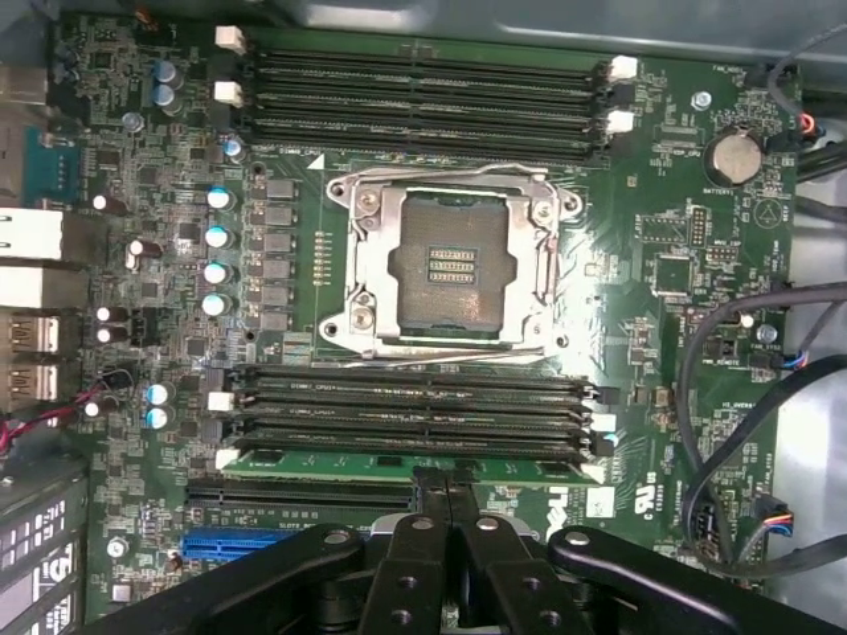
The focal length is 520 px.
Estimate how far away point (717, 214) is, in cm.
21.6
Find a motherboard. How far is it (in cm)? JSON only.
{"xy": [392, 254], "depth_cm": 20.7}
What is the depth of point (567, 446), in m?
0.21
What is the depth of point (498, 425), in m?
0.21
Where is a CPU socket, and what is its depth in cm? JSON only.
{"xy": [451, 250], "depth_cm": 20.9}
